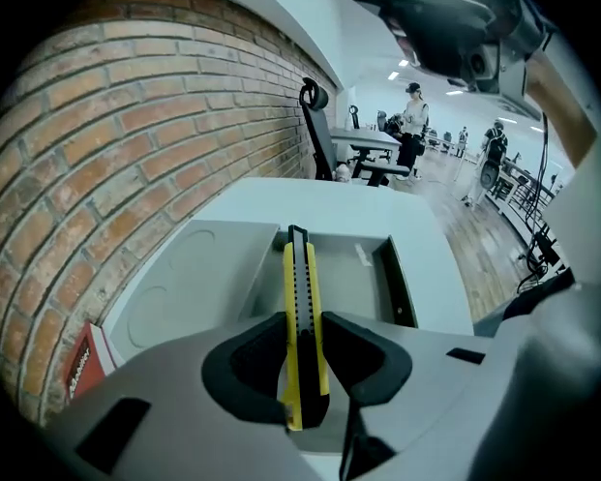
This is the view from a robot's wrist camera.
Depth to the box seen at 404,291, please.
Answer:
14 cm.
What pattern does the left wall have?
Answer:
Rows of bricks
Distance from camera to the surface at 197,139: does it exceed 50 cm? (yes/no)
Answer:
No.
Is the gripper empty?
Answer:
No, it isn't.
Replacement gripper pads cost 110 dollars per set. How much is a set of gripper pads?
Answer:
A set of gripper pads costs 110 dollars.
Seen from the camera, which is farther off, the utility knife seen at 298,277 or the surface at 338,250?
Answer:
The surface at 338,250.
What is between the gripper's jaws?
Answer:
A yellow utility knife
